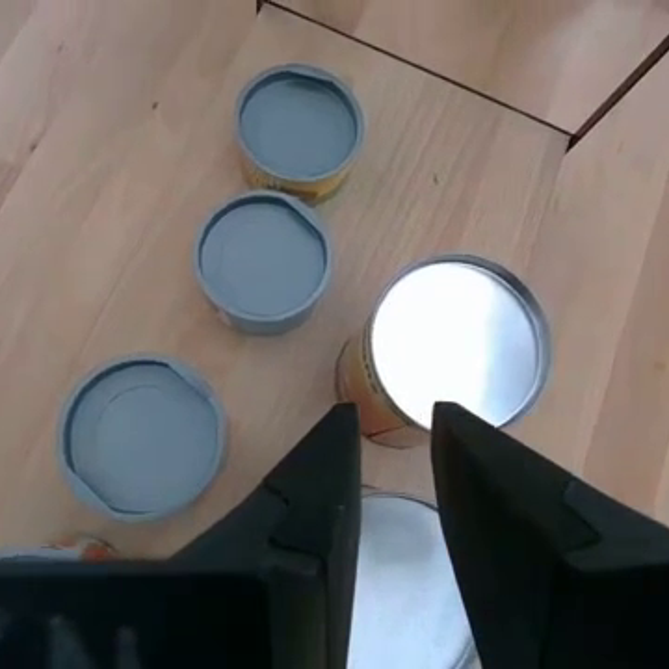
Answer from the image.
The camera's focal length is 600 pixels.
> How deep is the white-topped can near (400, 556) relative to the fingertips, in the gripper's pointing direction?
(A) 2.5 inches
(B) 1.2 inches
A
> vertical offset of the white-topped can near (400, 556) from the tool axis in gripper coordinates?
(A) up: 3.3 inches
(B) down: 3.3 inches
B
